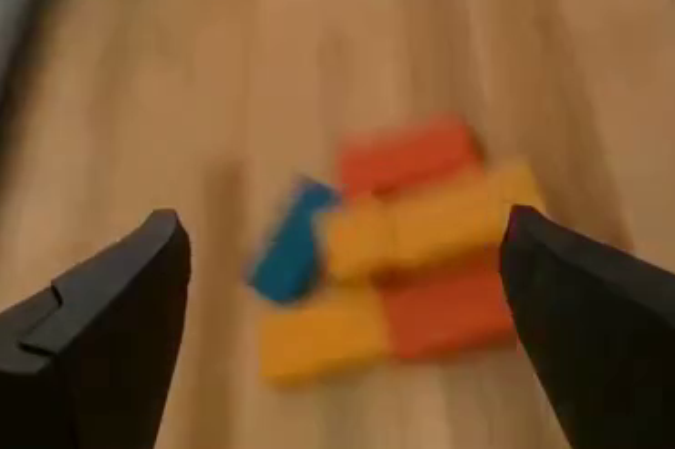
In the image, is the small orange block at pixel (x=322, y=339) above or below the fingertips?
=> below
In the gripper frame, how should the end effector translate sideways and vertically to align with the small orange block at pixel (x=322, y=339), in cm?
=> right: 0.4, down: 11.0
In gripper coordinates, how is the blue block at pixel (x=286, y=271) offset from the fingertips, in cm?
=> left: 1.2, down: 9.6, forward: 13.8
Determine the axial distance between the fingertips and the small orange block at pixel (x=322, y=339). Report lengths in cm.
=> 10.9
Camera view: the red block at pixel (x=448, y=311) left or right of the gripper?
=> right
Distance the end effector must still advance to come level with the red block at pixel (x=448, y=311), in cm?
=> 9.9
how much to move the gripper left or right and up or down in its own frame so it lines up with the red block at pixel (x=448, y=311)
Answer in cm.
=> right: 5.3, down: 8.8
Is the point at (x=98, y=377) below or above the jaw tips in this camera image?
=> below
